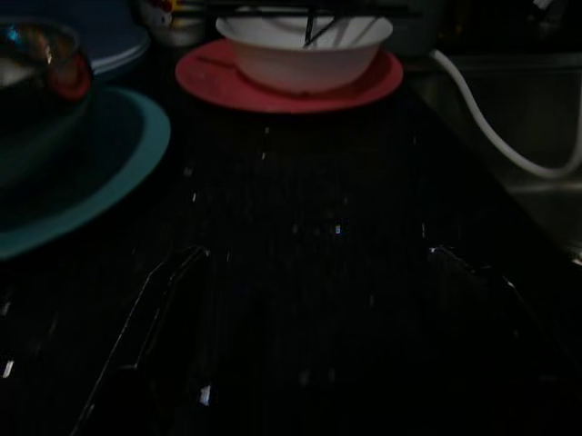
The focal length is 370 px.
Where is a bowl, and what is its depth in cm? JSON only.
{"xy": [271, 56], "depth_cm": 29.8}
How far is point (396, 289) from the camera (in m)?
0.178
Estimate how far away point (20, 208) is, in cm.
20.4
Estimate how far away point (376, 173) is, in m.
0.254
